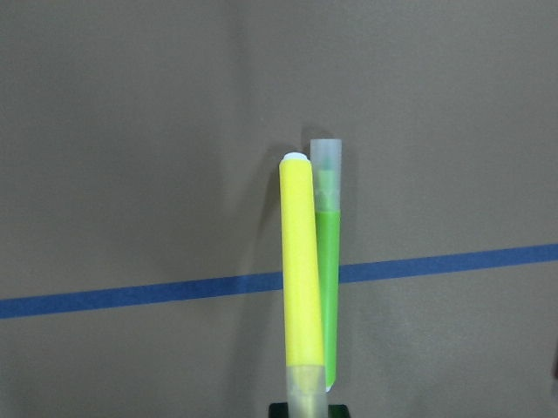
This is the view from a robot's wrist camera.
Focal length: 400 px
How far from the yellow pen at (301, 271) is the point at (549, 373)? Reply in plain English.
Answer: Between the point at (549, 373) and the yellow pen at (301, 271), the distance is 19.0 cm.
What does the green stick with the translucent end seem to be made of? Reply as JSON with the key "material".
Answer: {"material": "plastic"}
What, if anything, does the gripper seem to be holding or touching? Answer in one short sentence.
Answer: It seems to be holding a yellow pen-like stick by its translucent end.
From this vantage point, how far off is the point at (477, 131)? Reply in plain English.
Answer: The distance from the camera to the point at (477, 131) comes out to 21.7 cm.
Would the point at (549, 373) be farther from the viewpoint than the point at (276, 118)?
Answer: yes
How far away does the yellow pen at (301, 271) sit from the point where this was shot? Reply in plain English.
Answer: Looking through the camera, the yellow pen at (301, 271) is about 16.1 cm away.
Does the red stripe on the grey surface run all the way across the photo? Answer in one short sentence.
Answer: The stripe that runs across the photo is blue, not red.
